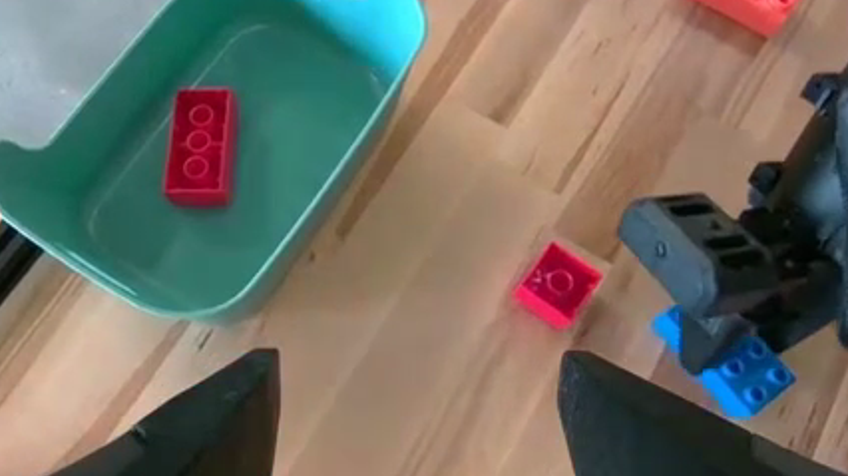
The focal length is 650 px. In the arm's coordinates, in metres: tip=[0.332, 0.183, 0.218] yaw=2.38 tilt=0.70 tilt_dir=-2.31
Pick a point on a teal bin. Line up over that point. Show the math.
Teal bin: pixel (263, 32)
Going straight down, the gripper lands at: (403, 463)
Error right in the image ≈ -0.081 m
Error up in the image ≈ 0.252 m
Image right, in the arm's axes = (cos(yaw), sin(yaw)) = (cos(2.38), sin(2.38)) = (-0.724, 0.690)
Image up, in the arm's axes = (-sin(yaw), cos(yaw)) = (-0.690, -0.724)
Move = error right × image right + error up × image up = -0.081 × (-0.724, 0.690) + 0.252 × (-0.690, -0.724) = (-0.115, -0.238) m
Goal = tip + move = (0.332, 0.183) + (-0.115, -0.238) = (0.217, -0.055) m
Distance to move = √((-0.115)² + (-0.238)²) = 0.264 m
Lined up already (within 0.02 m)? 0.264 ≥ 0.02, so no
